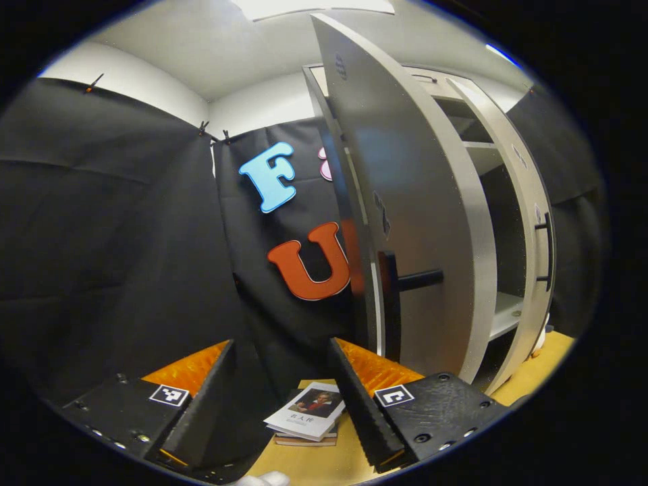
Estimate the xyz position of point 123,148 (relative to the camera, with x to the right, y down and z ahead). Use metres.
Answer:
(-0.615, -0.360, 0.393)

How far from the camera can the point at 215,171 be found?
0.918 m

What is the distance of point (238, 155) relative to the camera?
94.4 cm

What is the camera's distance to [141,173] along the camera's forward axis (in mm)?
485

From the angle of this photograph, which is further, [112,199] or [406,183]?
[112,199]

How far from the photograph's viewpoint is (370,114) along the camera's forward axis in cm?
19.8

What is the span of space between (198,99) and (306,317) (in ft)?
7.053

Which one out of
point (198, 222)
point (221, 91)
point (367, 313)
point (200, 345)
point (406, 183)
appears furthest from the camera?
point (221, 91)

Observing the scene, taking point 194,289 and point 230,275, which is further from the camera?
point 230,275

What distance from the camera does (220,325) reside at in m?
0.734

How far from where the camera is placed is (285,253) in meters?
0.920

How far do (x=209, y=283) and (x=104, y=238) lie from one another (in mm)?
457

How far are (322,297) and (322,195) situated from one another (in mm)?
500

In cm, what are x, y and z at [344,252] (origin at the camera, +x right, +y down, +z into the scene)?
(8.7, 4.6, 89.8)

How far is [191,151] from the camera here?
0.734 m

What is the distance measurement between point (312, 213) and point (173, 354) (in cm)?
82.5

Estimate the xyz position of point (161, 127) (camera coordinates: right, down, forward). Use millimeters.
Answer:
(-599, -529, 542)

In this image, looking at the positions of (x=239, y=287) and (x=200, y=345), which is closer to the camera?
(x=200, y=345)

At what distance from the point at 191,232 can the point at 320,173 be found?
0.613 meters

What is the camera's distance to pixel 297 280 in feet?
3.012

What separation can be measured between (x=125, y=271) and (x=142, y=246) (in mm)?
107

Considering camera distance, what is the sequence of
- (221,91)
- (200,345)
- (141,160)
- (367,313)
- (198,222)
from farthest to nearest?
(221,91) → (198,222) → (200,345) → (141,160) → (367,313)

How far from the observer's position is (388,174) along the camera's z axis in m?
0.210
